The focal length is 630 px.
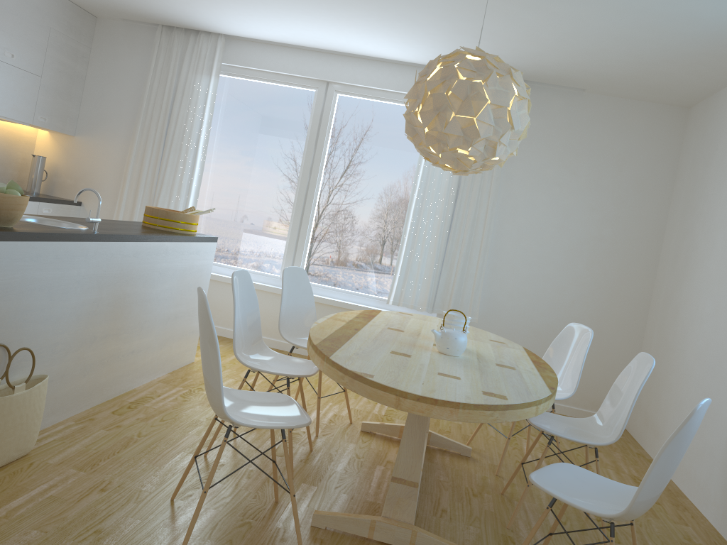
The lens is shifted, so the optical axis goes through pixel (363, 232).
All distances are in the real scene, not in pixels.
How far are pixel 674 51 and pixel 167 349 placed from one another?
381 centimetres

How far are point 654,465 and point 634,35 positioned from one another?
9.19 feet

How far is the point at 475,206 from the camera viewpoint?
17.5 feet

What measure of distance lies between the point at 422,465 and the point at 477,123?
174 cm

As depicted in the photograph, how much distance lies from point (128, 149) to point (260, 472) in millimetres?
3906

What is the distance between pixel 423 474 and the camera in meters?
3.35

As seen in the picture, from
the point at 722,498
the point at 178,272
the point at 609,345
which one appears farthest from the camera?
the point at 609,345

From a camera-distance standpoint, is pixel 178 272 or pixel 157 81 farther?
pixel 157 81

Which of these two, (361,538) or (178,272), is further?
(178,272)

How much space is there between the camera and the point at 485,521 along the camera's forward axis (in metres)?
2.92

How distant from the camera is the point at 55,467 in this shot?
8.66 feet

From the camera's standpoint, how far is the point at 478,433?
4.29 metres

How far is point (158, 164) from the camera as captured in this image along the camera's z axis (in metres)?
5.77

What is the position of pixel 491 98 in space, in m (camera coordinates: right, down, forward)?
(0.59, -0.62, 2.88)

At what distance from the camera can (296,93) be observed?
5.78 meters

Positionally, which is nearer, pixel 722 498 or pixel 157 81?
pixel 722 498

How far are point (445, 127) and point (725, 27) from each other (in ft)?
5.99

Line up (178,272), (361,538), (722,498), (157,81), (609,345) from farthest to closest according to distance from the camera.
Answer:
(157,81) > (609,345) > (178,272) > (722,498) > (361,538)

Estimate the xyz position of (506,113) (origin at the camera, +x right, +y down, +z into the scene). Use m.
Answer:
(0.66, -0.55, 2.92)

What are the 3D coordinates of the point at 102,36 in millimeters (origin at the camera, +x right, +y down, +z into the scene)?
(-2480, -1867, 5972)

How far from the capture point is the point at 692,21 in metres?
3.49

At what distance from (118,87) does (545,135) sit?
13.0 feet

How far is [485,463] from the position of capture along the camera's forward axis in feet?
12.2
